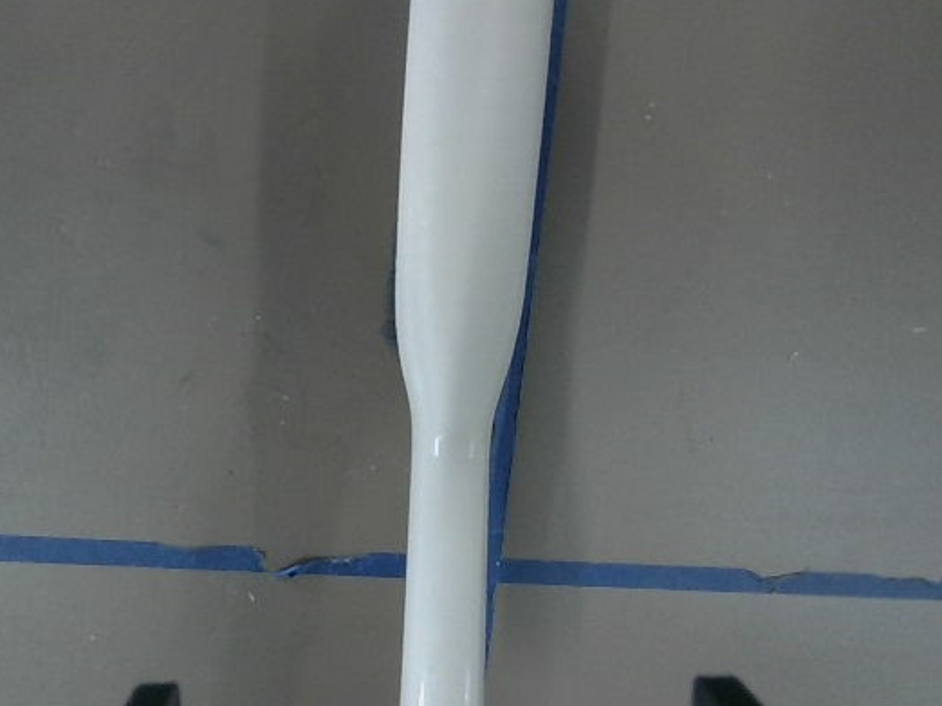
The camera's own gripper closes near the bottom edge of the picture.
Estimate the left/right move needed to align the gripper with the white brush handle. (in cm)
right: 1.7

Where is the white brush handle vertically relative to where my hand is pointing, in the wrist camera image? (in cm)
up: 15.4

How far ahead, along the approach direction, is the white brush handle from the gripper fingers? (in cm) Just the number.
7.7

